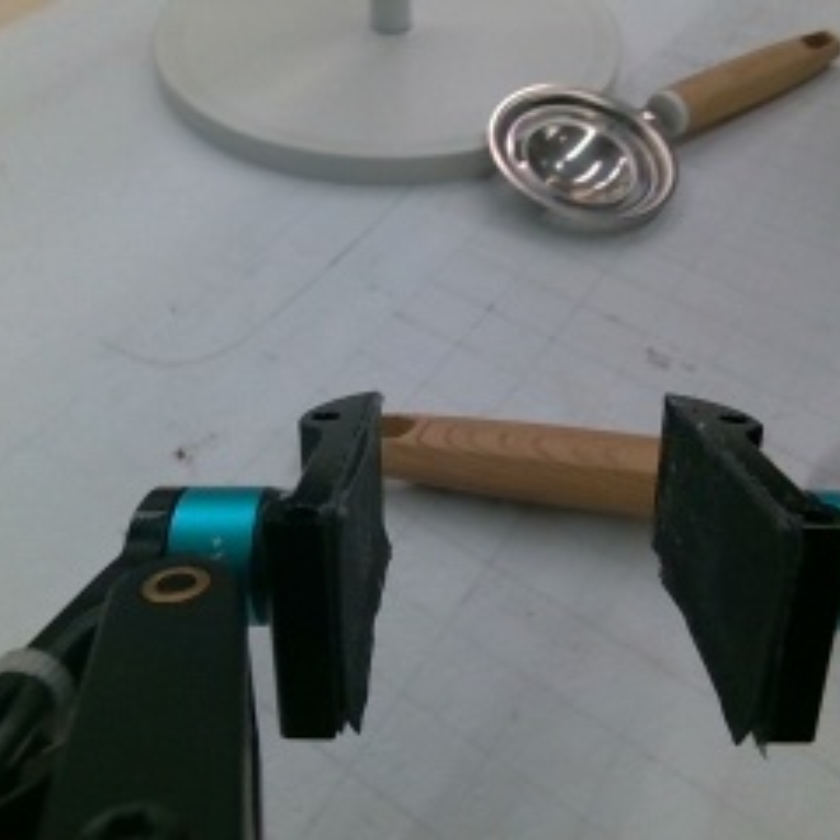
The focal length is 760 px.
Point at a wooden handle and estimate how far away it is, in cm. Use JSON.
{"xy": [526, 463], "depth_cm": 19.1}
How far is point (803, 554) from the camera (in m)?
0.073
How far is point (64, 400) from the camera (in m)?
0.223
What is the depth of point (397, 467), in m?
0.200
